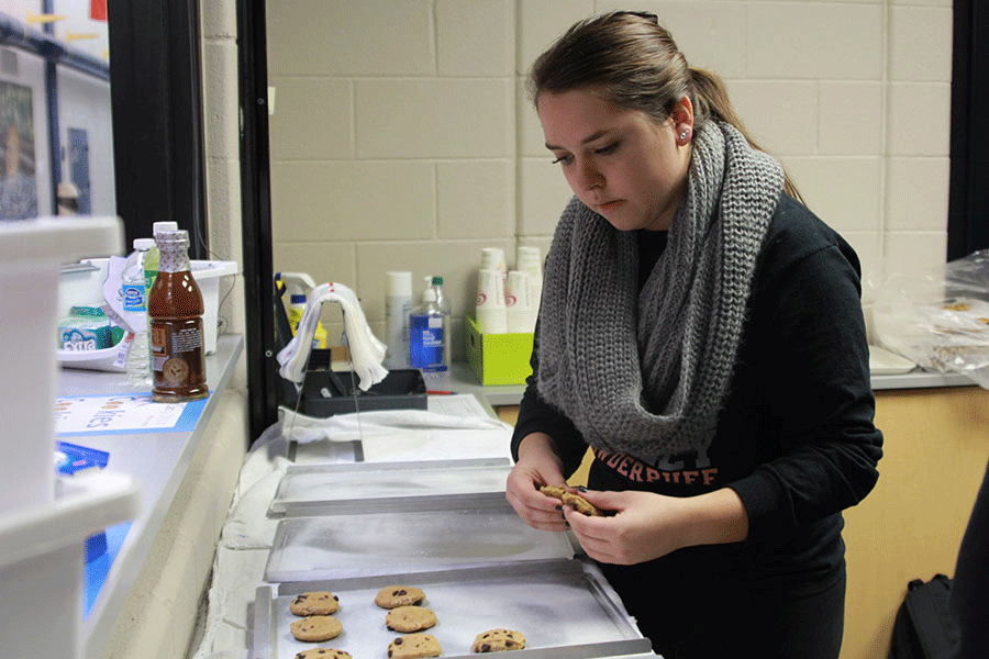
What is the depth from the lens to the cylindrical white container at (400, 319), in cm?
280.9
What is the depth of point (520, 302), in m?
2.762
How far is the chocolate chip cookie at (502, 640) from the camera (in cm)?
111.6
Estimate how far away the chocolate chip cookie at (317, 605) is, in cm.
120.6
